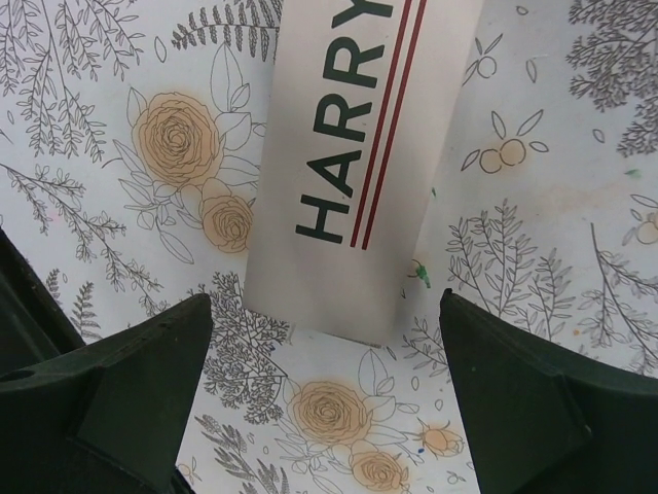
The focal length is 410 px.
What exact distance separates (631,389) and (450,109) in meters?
0.08

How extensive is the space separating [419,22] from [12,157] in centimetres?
19.5

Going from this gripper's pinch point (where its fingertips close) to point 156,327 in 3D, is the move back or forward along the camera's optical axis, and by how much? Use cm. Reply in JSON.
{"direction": "back", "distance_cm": 4.3}

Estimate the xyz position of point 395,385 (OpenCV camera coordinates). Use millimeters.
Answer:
(31, 63, 190)

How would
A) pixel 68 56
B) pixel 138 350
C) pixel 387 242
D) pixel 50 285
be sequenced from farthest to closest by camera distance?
pixel 50 285 > pixel 68 56 > pixel 387 242 > pixel 138 350

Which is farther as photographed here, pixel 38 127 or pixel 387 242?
pixel 38 127

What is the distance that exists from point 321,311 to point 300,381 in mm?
71

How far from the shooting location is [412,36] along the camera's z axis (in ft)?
0.37

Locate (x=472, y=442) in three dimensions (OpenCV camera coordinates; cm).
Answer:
(4.1, 5.5, 11.6)

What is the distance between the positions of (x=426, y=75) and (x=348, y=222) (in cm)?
4.9

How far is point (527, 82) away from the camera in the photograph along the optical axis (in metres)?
0.14

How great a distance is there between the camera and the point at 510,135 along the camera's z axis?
0.15 m

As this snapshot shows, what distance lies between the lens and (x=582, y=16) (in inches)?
5.14

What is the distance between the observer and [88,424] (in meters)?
0.07

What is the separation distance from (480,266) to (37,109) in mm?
206

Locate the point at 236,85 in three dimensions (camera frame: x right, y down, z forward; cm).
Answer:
(-3.7, -6.6, 16.0)

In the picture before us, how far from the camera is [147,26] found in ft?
0.52

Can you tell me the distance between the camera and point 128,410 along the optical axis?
0.09 meters

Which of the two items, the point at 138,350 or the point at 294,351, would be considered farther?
the point at 294,351

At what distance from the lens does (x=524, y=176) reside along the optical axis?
5.88 inches

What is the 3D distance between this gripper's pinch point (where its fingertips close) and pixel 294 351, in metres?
0.06

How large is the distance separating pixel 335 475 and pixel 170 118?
0.642 ft

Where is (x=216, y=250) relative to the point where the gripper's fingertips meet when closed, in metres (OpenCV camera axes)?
(-0.050, -0.020, 0.036)

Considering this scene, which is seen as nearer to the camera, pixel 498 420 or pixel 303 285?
pixel 498 420

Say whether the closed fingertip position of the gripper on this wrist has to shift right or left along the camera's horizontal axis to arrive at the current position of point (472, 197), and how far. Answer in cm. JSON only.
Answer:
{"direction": "right", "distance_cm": 5.7}

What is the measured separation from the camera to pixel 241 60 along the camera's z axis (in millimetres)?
156

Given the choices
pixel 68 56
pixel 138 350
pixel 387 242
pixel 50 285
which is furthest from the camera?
pixel 50 285
